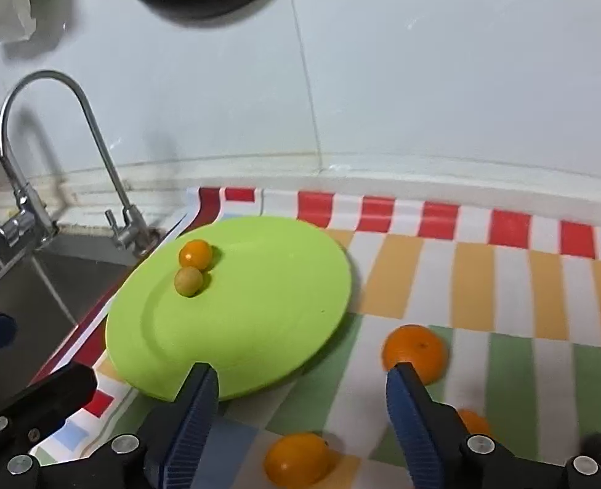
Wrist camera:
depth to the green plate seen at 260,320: 30.0 cm
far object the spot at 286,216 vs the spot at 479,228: the spot at 286,216
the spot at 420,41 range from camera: 29.2 cm
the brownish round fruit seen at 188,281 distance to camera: 32.7 cm
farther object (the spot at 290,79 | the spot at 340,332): the spot at 290,79
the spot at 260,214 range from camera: 39.6 cm
